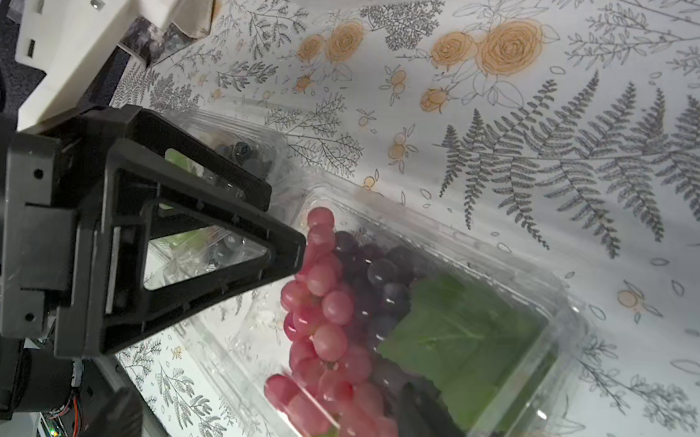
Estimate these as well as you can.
A string stretched from the surface at column 156, row 123 to the surface at column 36, row 337 would measure 3.9 in.
Along the camera's viewing axis, the surface at column 698, row 136 is 9.6 in out.
The camera is separated from the surface at column 611, row 101 by 10.5 in.
Measured from the camera, the surface at column 342, row 79 is 14.7 in away.
The surface at column 198, row 25 lies at a distance from the surface at column 342, row 79 of about 10.9 in.
The camera sees the surface at column 36, row 337 at a depth of 5.0 in.
The surface at column 156, row 123 lies at roughly 7.3 in from the camera.
The surface at column 331, row 325 has a depth from the camera of 9.2 in.
